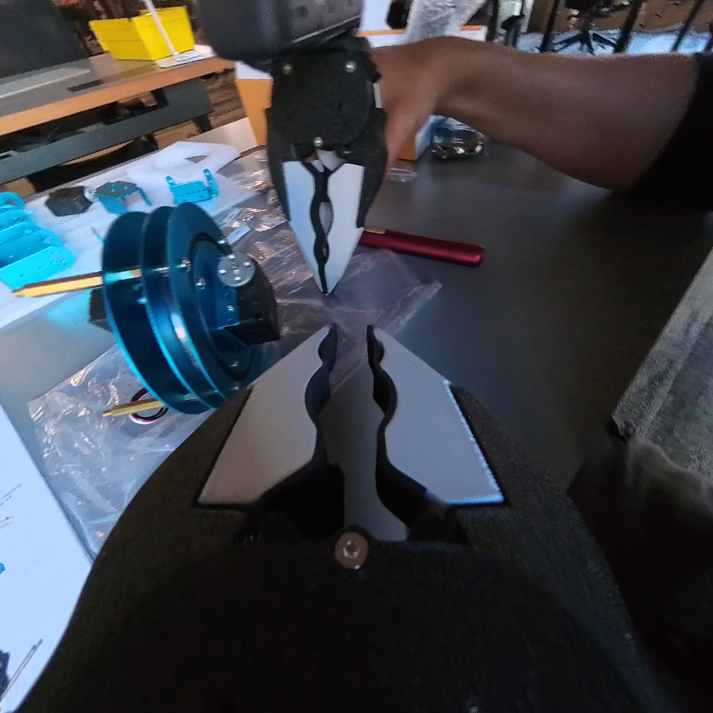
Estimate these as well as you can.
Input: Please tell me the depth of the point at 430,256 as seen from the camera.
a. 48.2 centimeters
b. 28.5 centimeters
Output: b. 28.5 centimeters
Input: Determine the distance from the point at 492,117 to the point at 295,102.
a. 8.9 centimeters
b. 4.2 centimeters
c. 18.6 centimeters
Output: c. 18.6 centimeters
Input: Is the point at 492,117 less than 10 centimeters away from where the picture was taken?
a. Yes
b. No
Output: b. No
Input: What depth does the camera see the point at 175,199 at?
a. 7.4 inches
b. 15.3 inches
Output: b. 15.3 inches
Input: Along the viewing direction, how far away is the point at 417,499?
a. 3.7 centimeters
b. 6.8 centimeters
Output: b. 6.8 centimeters
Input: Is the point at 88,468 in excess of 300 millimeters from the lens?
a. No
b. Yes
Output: a. No
